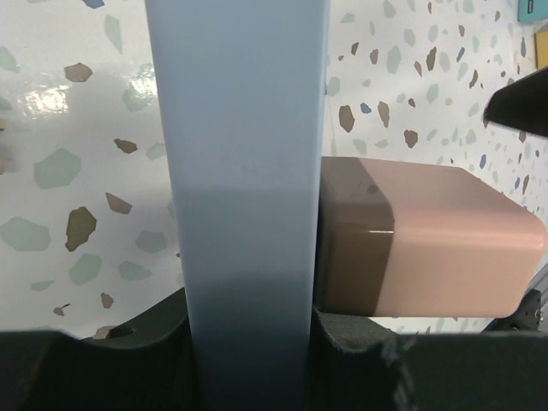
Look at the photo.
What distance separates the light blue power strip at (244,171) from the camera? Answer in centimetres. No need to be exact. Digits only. 5
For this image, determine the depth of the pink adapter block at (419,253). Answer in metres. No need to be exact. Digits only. 0.07
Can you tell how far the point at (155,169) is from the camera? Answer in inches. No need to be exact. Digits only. 7
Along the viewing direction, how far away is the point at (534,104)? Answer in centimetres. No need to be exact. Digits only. 14
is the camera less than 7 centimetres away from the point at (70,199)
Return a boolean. False
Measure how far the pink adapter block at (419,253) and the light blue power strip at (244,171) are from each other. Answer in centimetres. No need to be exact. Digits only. 4
